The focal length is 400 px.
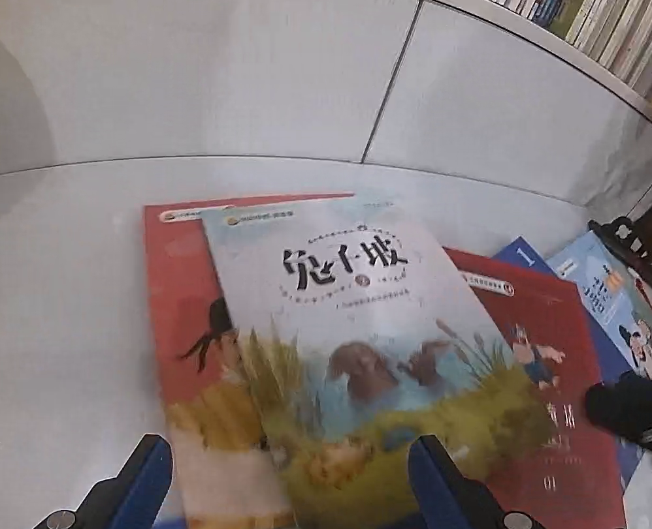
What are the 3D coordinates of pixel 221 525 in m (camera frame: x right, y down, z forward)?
(-0.046, 0.117, 0.149)

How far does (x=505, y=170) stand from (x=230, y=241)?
32.2cm

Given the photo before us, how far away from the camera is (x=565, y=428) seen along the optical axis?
23.0 centimetres

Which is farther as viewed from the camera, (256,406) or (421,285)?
(421,285)

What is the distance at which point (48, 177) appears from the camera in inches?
10.79

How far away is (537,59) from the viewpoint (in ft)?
0.998

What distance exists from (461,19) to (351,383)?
290mm

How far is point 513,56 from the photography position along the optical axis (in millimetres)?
300

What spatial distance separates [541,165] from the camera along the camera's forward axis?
417 mm

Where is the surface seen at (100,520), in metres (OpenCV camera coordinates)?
(-0.046, 0.052, 0.061)

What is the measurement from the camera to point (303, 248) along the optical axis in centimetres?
26.4

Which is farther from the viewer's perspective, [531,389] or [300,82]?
[300,82]

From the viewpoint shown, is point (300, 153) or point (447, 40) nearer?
point (447, 40)

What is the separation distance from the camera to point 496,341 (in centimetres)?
24.4

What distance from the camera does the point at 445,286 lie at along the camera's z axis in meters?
0.267

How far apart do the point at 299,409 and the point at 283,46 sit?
248mm

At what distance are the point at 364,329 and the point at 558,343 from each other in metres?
0.172

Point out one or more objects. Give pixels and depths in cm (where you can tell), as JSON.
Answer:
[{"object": "dark red book", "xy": [552, 422]}, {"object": "pink-red book", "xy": [186, 317], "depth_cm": 21.7}, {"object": "white tabletop", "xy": [29, 395], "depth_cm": 16.6}]
